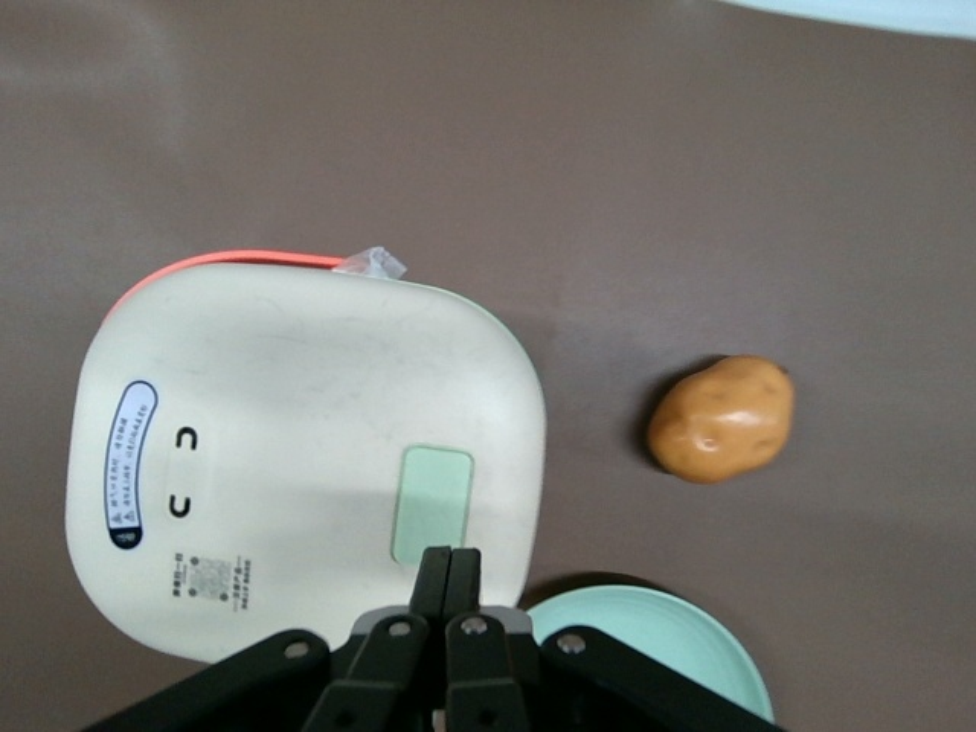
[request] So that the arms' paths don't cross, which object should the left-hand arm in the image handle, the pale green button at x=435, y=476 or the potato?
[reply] the pale green button
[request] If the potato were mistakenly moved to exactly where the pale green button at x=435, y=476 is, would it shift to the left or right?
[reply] left
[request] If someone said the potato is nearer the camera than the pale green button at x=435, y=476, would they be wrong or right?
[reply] wrong
